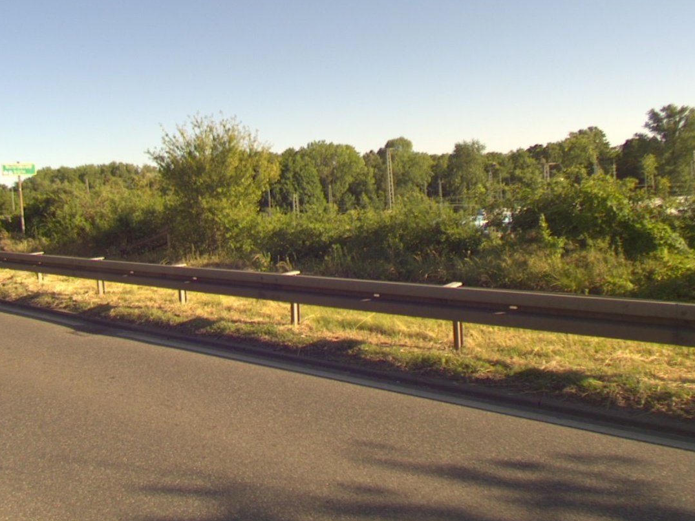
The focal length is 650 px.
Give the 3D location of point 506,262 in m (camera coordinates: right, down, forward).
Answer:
(2.28, 0.01, 9.94)

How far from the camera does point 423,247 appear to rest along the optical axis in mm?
11435

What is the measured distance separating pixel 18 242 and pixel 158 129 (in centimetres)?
767

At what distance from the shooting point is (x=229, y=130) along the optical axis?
12.8 meters

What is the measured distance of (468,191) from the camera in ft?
38.1

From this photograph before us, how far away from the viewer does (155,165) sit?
1425cm

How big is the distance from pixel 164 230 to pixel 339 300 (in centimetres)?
1049

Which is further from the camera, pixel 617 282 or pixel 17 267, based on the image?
pixel 17 267

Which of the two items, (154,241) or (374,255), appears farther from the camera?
(154,241)

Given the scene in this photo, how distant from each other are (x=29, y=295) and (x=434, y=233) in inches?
267

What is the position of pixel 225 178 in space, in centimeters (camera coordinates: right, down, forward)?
(-258, -168, 1335)

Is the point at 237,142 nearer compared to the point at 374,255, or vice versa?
the point at 374,255

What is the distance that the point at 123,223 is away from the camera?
14.9 meters

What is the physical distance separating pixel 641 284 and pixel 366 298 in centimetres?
438

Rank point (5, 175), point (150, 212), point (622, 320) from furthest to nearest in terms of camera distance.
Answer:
point (5, 175) > point (150, 212) > point (622, 320)

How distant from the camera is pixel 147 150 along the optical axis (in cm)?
1414

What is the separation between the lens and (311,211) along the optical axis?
1492cm

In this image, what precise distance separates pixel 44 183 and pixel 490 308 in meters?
16.5

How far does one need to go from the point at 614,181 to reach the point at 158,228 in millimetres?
10586

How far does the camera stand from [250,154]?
13.2 m

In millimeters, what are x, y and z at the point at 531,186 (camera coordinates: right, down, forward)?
(3043, -1233, 11384)

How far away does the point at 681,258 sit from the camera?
9.19 metres

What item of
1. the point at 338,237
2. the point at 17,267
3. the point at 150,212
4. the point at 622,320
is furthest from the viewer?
the point at 150,212
